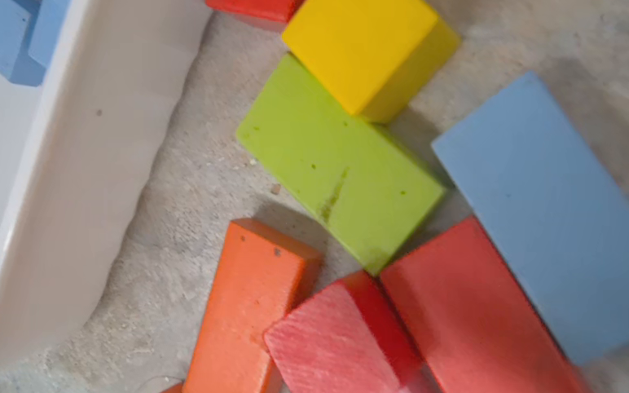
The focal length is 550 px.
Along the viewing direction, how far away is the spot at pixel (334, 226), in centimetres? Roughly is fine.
16 cm
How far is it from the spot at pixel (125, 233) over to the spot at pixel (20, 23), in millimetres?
89 mm
